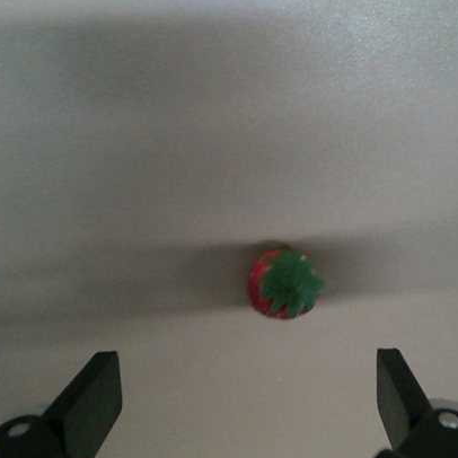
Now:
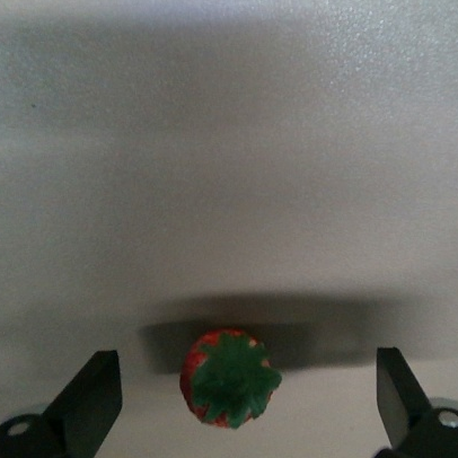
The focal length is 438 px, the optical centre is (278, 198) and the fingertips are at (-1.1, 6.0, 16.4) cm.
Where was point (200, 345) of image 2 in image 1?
[262, 259]
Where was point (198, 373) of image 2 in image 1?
[265, 276]
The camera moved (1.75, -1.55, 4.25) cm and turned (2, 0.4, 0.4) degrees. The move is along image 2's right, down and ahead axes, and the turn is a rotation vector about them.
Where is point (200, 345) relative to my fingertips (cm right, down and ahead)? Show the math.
Same point in image 1: (262, 259)
Lens distortion: small
Without the rotation = (262, 259) rotated by (-2, -0.4, -0.4) degrees = (259, 275)
Parallax in y = 275 - 345 = -70 px
Pixels from centre = 275 - 198 = 77 px
Depth = (focal length * move down - pixels from centre * move ahead) / parallax = (438 * (-1.55) - 77 * 4.25) / (-70) = (-678.9 - 327.25) / (-70) = -1006.15 / (-70) = 14.4 cm
Right of the camera = (x - centre x) * depth / focal length = (200 - 278) * 14.4 / 438 = -2.6 cm
Down from the camera = (y - centre y) * depth / focal length = (345 - 198) * 14.4 / 438 = 4.8 cm
From the fingertips = (right, down, depth) - fingertips = (-2.6, 4.8, 14.4) - (-1.1, 6.0, 16.4) = (-1.5, -1.2, -2.0) cm
If I closed now, would that point be between the fingertips? maybe
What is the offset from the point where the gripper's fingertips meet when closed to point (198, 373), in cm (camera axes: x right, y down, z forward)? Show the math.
Same point in image 1: (265, 276)
Lens distortion: small
Without the rotation = (265, 276) rotated by (-2, -0.4, -0.4) degrees = (262, 292)
Parallax in y = 292 - 373 = -81 px
Pixels from centre = 292 - 198 = 94 px
Depth = (focal length * move down - pixels from centre * move ahead) / parallax = (438 * (-1.55) - 94 * 4.25) / (-81) = (-678.9 - 399.5) / (-81) = -1078.4 / (-81) = 13.3 cm
Right of the camera = (x - centre x) * depth / focal length = (198 - 278) * 13.3 / 438 = -2.4 cm
Down from the camera = (y - centre y) * depth / focal length = (373 - 198) * 13.3 / 438 = 5.3 cm
From the fingertips = (right, down, depth) - fingertips = (-2.4, 5.3, 13.3) - (-1.1, 6.0, 16.4) = (-1.3, -0.7, -3.1) cm
If I closed now, would that point be between the fingertips? maybe
